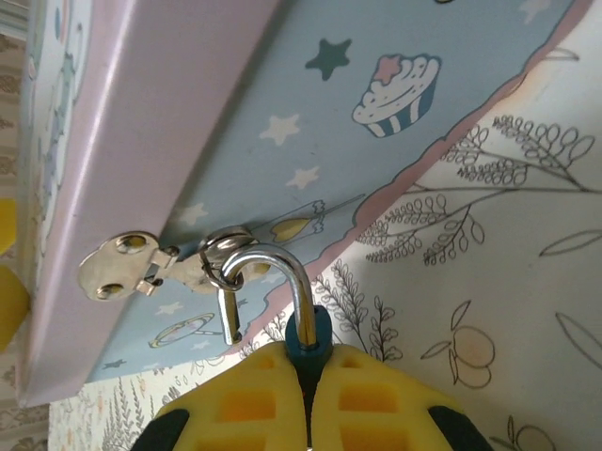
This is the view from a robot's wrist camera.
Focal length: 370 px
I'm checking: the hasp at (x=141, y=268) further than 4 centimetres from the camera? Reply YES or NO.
YES
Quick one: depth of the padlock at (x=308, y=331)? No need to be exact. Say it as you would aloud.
eight centimetres
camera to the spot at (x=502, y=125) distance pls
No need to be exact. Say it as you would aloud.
eight centimetres
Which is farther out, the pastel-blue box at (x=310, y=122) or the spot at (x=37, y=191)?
the spot at (x=37, y=191)
